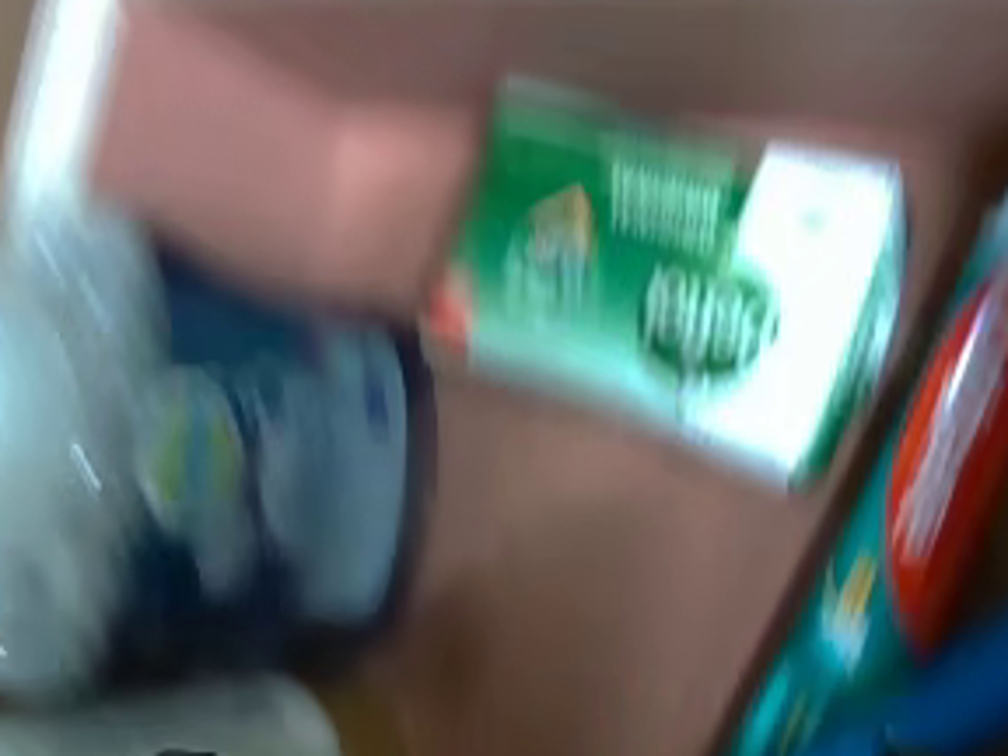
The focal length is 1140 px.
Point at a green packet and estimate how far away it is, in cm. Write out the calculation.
Pixel: (673, 278)
Edge pixels: (475, 201), (886, 340)
Span in pixels = √((886 − 475)² + (340 − 201)²) = 434 px
True span ≈ 8.8 cm
Distance = focal length × true span ÷ span in pixels = 1140 × 8.8 ÷ 434 = 23.1 cm
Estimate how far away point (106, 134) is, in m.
0.218
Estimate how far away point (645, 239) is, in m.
0.221
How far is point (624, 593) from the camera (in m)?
0.241
